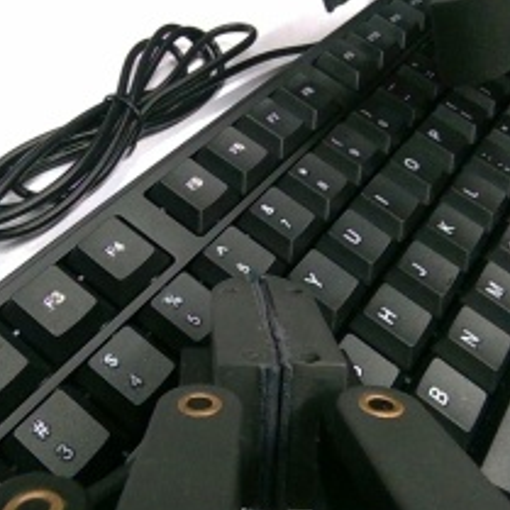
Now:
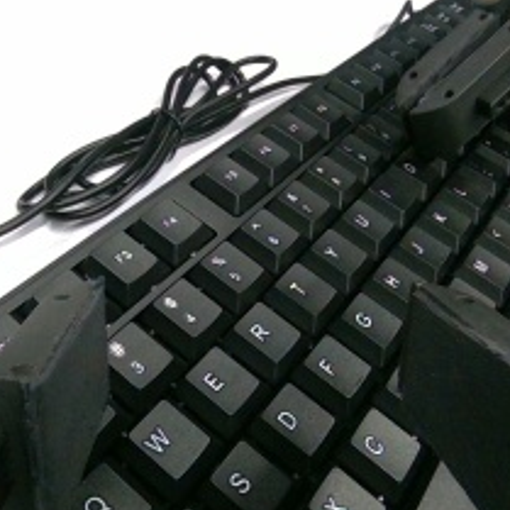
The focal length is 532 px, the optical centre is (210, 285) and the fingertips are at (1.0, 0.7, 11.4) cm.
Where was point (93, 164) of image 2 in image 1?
[33, 166]
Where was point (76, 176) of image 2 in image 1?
[12, 183]
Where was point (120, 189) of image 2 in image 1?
[66, 197]
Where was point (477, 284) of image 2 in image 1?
[488, 312]
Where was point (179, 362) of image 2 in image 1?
[119, 437]
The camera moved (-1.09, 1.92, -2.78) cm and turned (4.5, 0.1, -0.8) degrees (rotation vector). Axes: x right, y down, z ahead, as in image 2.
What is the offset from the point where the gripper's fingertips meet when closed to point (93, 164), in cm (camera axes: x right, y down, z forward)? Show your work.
Same point in image 1: (33, 166)
Lens distortion: small
Corrected for the turn = (33, 166) rotated by (-4.5, -0.1, 0.8) degrees = (36, 207)
Shift in x = 36 - 93 = -57 px
Pixels from centre = 36 - 210 = -174 px
Depth = (focal length * move right - pixels from centre * move ahead) / shift = (532 * (-1.09) - (-174) * (-2.78)) / (-57) = (-579.88 - 483.72) / (-57) = -1063.6 / (-57) = 18.7 cm
Right of the camera = (x - centre x) * depth / focal length = (93 - 210) * 18.7 / 532 = -4.1 cm
Down from the camera = (y - centre y) * depth / focal length = (164 - 285) * 18.7 / 532 = -4.3 cm
From the fingertips = (right, down, depth) - fingertips = (-4.1, -4.3, 18.7) - (1.0, 0.7, 11.4) = (-5.1, -5.0, 7.3) cm
Is that point where the fingertips would close? no
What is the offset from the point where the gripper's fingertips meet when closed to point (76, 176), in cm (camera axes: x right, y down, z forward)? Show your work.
Same point in image 1: (12, 183)
Lens distortion: small
Corrected for the turn = (12, 183) rotated by (-4.5, -0.1, 0.8) degrees = (14, 223)
Shift in x = 14 - 76 = -62 px
Pixels from centre = 14 - 210 = -196 px
Depth = (focal length * move right - pixels from centre * move ahead) / shift = (532 * (-1.09) - (-196) * (-2.78)) / (-62) = (-579.88 - 544.88) / (-62) = -1124.76 / (-62) = 18.1 cm
Right of the camera = (x - centre x) * depth / focal length = (76 - 210) * 18.1 / 532 = -4.6 cm
Down from the camera = (y - centre y) * depth / focal length = (176 - 285) * 18.1 / 532 = -3.7 cm
From the fingertips = (right, down, depth) - fingertips = (-4.6, -3.7, 18.1) - (1.0, 0.7, 11.4) = (-5.6, -4.4, 6.7) cm
Is that point where the fingertips would close? no
